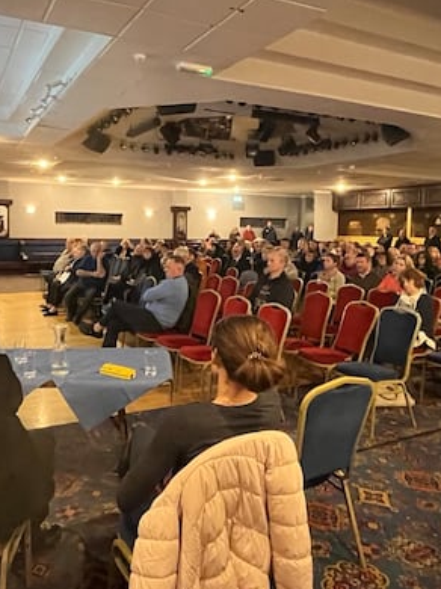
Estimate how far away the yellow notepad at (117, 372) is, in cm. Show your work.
Opposite edges: (99, 367), (136, 375)
Real span ≈ 21.3 cm
Span in pixels = sqrt((136 - 99)^2 + (375 - 367)^2) = 38 px
Focal length ≈ 500 px
Distance from the camera = focal length * real span / span in pixels = 500 * 21.3 / 38 = 280.3 cm
